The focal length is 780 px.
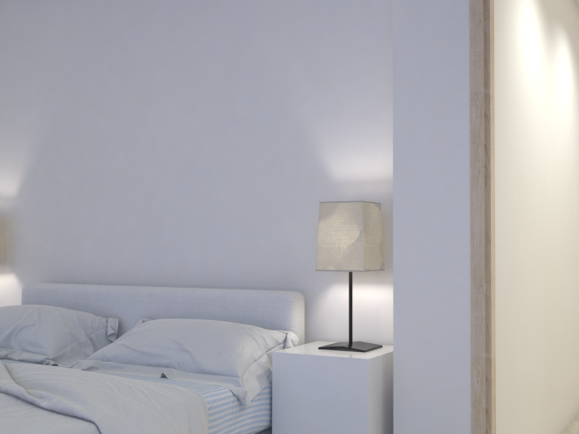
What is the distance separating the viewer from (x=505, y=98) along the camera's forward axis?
10.3 ft

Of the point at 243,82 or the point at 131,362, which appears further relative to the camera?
the point at 243,82

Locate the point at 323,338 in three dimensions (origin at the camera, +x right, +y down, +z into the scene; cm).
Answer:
(15, 52, 335)

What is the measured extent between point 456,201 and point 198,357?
1144mm

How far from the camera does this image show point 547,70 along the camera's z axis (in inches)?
155

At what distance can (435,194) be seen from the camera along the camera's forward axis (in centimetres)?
283

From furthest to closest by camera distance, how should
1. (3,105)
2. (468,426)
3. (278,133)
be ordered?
(3,105) > (278,133) > (468,426)

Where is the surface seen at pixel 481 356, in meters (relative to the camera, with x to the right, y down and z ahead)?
(0.67, 0.49, 2.72)

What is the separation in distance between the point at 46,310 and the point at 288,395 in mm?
1305

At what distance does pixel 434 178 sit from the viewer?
283 centimetres

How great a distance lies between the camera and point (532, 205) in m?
3.58

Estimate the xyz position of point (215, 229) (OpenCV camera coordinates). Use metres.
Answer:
(-0.34, 0.06, 3.64)

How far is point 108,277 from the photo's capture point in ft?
12.9

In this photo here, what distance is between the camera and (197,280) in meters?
3.68

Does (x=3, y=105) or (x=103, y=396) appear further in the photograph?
(x=3, y=105)

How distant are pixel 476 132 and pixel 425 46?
0.38 meters

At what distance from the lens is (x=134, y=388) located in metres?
2.55

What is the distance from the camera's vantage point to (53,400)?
7.65 feet

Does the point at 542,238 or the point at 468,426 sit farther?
the point at 542,238

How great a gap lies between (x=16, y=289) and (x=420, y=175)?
97.2 inches

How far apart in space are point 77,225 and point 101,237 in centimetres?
18

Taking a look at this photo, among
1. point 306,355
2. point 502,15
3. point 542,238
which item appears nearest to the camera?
point 306,355

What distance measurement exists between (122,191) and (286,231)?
37.8 inches
